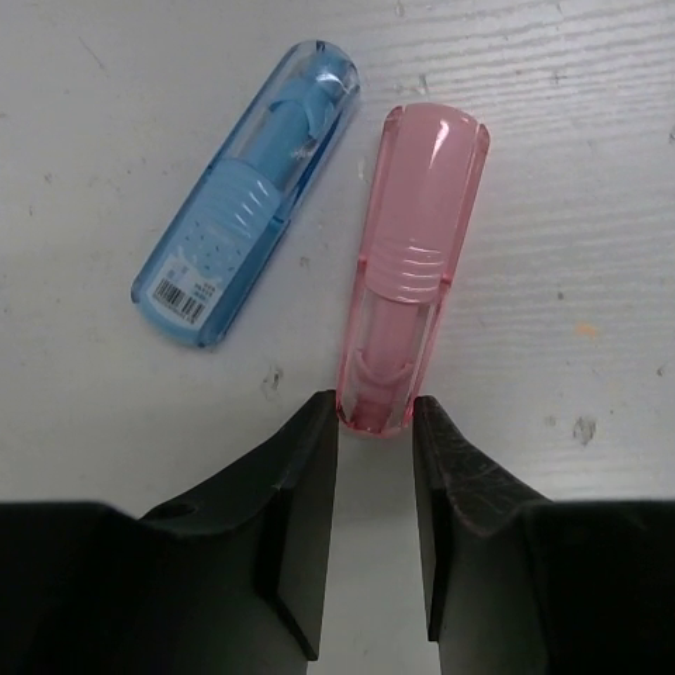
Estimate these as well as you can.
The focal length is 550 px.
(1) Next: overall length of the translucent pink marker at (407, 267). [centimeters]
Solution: 8.4
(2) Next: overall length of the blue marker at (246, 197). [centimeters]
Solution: 8.5
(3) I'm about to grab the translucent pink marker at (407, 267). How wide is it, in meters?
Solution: 0.025
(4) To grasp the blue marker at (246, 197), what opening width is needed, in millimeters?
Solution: 26
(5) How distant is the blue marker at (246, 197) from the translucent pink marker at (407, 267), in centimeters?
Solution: 4.4
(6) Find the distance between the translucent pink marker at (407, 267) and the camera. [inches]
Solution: 5.4
